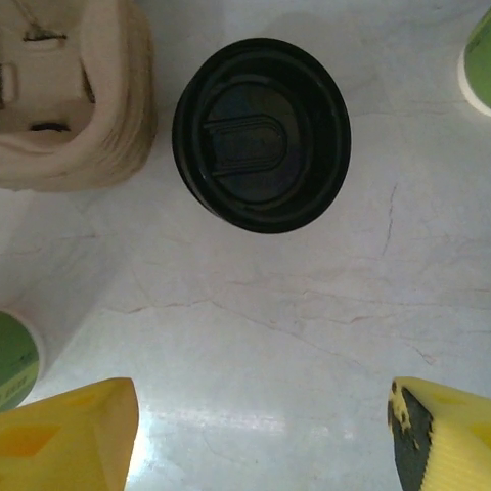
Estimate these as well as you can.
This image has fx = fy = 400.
(1) if the hand moves 3 in straight ahead, does it still fall short of the loose black lid at x=261, y=134
Solution: Yes
(2) Find how much the loose black lid at x=261, y=134 is above or below the end effector axis, per the wrist camera. Answer in a sentence.
Solution: In the wrist view, the vertical jog that puts the tool tip in line with the loose black lid at x=261, y=134 is 1.3 in up.
